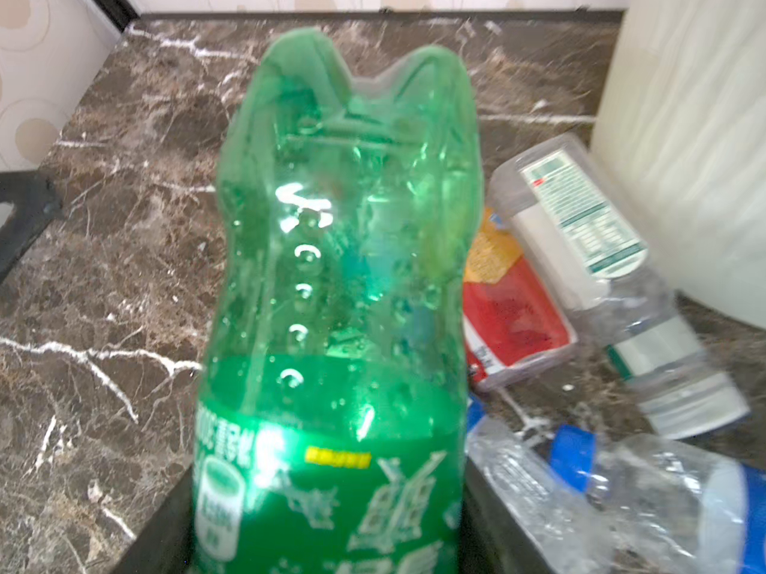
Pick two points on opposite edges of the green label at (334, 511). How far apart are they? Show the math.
Physical size ≈ 4.5 cm
Endpoints: (195, 506), (459, 517)
Apparent size = √((459 - 195)² + (517 - 506)²) = 264 px
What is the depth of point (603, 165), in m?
0.26
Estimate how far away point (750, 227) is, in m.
0.17
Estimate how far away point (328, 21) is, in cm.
44.4
